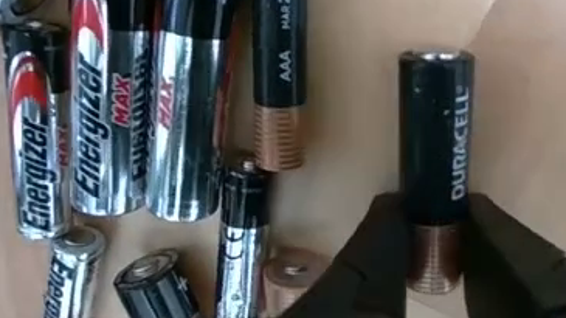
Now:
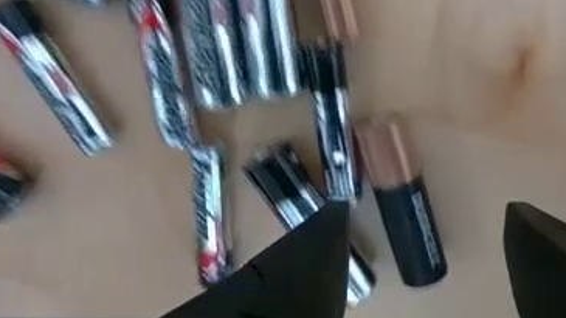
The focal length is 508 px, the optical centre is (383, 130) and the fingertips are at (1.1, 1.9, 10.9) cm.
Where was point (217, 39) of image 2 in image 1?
[112, 140]
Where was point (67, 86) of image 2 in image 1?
out of view
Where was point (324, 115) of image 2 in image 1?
[230, 249]
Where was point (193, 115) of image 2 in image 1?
[65, 208]
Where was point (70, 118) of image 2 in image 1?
out of view
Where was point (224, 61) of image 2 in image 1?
[115, 165]
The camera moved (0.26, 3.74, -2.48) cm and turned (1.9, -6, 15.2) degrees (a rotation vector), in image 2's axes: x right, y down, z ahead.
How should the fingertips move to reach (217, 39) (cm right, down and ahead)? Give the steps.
In image 1: (112, 140)
Lens distortion: small
Without the rotation = (112, 140) rotated by (-1.9, 6, -15.2) degrees = (189, 217)
Shift in y = 217 - 39 = 178 px
Pixels from centre = 217 - 130 = 87 px
Depth = (focal length · move down - pixels from centre · move ahead) / shift = (508 · 3.74 - 87 · (-2.48)) / 178 = (1899.92 - (-215.76)) / 178 = 2115.68 / 178 = 11.9 cm
Right of the camera = (x - centre x) · depth / focal length = (217 - 383) · 11.9 / 508 = -3.9 cm
Down from the camera = (y - centre y) · depth / focal length = (39 - 130) · 11.9 / 508 = -2.1 cm
From the fingertips = (right, down, depth) - fingertips = (-3.9, -2.1, 11.9) - (1.1, 1.9, 10.9) = (-5.0, -4.0, 1.0) cm
Between the fingers? no
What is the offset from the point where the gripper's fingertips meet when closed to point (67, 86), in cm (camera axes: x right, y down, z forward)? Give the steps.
In image 1: out of view, so can't triangulate
Estimated depth ≈ 12.9 cm
Right of the camera = (x - centre x) · depth / focal length = (67 - 383) · 12.9 / 508 = -8.0 cm
Down from the camera = (y - centre y) · depth / focal length = (86 - 130) · 12.9 / 508 = -1.1 cm
From the fingertips = (right, down, depth) - fingertips = (-8.0, -1.1, 12.9) - (1.1, 1.9, 10.9) = (-9.1, -3.0, 2.0) cm
Between the fingers? no
